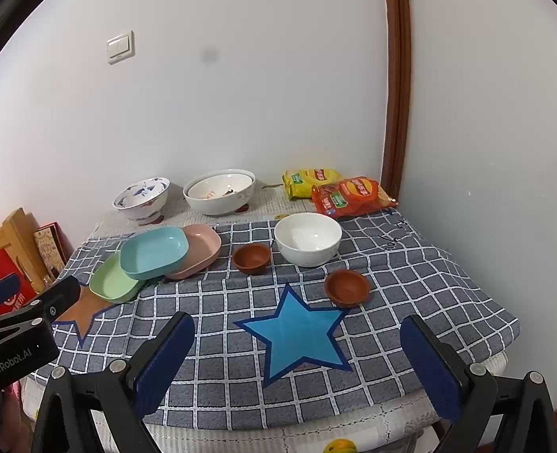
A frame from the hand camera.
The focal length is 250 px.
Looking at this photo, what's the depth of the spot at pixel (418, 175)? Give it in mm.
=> Roughly 641 mm
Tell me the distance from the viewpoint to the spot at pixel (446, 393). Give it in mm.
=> Roughly 54 mm
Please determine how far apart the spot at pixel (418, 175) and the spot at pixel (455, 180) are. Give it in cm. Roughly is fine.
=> Roughly 16 cm
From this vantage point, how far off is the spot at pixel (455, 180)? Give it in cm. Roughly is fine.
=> Roughly 48 cm
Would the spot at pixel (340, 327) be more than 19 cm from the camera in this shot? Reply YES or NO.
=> YES
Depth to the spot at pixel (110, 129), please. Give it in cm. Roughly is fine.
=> Roughly 60 cm
